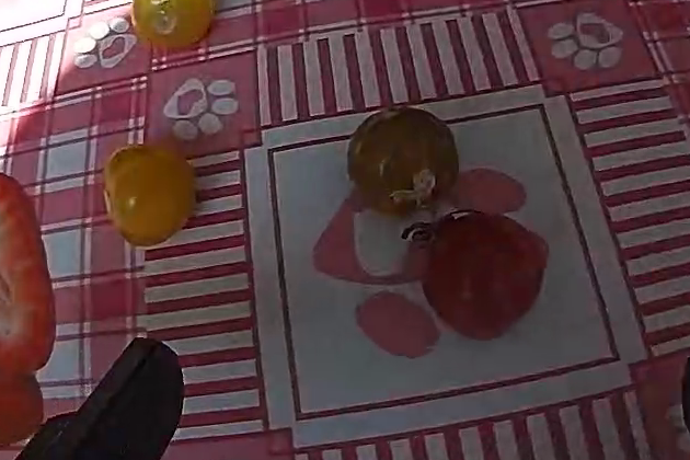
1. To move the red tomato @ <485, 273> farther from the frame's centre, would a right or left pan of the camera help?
Left
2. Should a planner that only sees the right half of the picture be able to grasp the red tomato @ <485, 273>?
Yes
